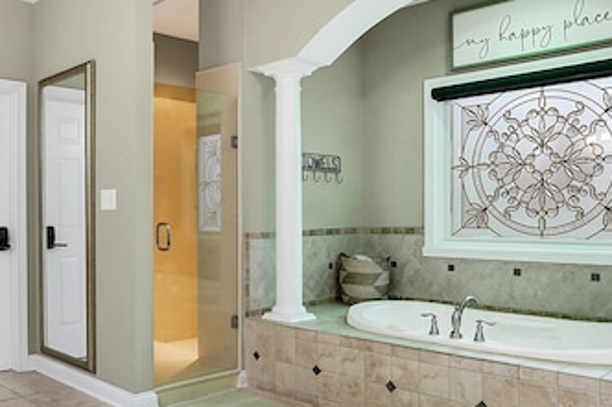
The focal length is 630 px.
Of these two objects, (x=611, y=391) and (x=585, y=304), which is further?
(x=585, y=304)

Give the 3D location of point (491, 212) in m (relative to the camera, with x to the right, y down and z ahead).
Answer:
(1.22, 0.07, 4.52)

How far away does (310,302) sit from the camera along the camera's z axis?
181 inches

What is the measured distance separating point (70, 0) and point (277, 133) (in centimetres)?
165

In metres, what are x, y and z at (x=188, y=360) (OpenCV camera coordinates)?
(-0.78, 1.04, 4.09)

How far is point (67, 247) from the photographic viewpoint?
13.6ft

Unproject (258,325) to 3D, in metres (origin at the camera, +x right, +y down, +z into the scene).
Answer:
(-0.31, 0.78, 4.06)

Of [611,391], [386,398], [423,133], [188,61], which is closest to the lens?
[611,391]

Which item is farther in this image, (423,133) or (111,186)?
(423,133)

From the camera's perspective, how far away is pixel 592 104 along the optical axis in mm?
4131

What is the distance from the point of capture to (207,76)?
4381 millimetres

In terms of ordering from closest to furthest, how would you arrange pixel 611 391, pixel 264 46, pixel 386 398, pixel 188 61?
pixel 611 391 → pixel 386 398 → pixel 264 46 → pixel 188 61

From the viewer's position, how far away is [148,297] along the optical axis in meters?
3.60

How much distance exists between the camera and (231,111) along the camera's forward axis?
13.9ft

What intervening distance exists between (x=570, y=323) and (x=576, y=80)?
146cm

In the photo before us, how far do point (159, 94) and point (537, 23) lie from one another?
96.6 inches

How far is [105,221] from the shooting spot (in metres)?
3.76

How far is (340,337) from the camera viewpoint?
3.64m

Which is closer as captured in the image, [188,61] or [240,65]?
[240,65]

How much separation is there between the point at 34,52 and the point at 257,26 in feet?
5.58

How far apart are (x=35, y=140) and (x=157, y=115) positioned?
102 cm

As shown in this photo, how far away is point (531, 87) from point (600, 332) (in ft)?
5.14

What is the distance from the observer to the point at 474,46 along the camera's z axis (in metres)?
4.57
